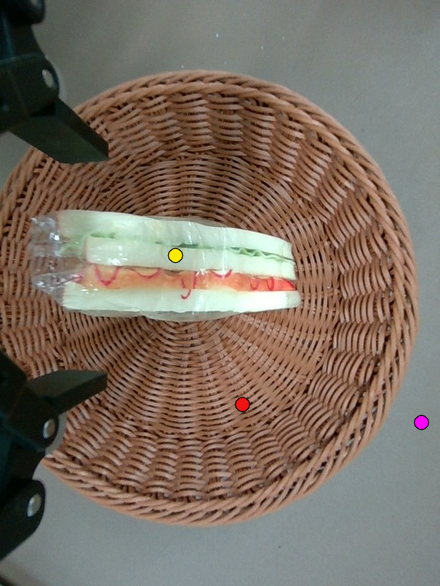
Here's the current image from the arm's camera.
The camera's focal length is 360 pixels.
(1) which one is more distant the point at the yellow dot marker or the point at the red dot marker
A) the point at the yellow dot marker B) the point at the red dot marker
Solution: B)
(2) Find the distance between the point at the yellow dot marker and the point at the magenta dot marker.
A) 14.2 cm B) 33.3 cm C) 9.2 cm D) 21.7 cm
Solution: D)
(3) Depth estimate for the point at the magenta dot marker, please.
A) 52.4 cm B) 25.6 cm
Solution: B)
